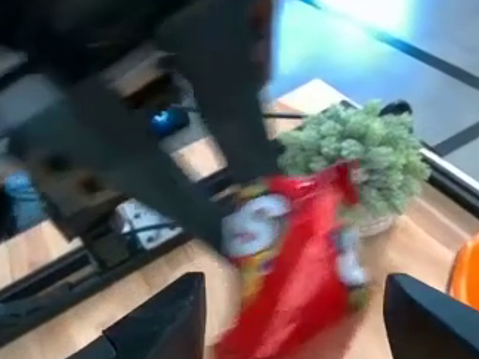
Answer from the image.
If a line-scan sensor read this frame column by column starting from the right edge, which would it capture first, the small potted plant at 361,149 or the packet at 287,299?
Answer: the small potted plant
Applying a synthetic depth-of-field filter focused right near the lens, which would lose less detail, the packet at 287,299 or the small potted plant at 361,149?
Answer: the packet
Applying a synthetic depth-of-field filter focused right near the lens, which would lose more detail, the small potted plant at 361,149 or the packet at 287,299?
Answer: the small potted plant
